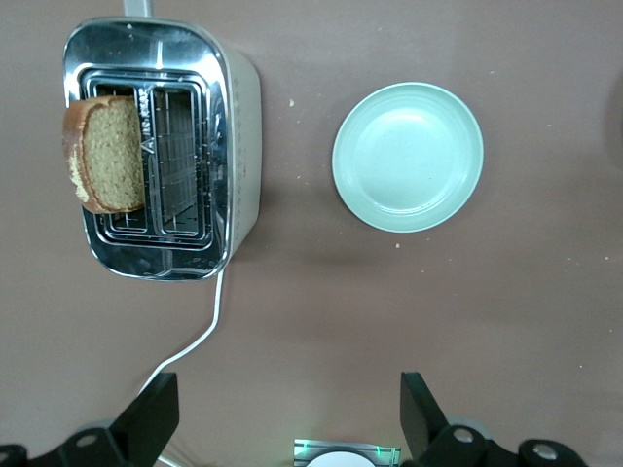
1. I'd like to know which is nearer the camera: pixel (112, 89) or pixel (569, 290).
Pixel (112, 89) sits closer.
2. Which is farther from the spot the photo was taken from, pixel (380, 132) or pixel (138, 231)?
Pixel (380, 132), it's more distant.
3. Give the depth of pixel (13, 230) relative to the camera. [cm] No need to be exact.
Close to 58 centimeters.
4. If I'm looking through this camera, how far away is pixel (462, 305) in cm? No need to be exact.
It's roughly 59 centimeters from the lens.
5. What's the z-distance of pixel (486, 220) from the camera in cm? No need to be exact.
Roughly 55 centimeters from the viewpoint.
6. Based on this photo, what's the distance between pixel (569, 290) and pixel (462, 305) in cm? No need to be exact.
Estimated: 16 centimeters.
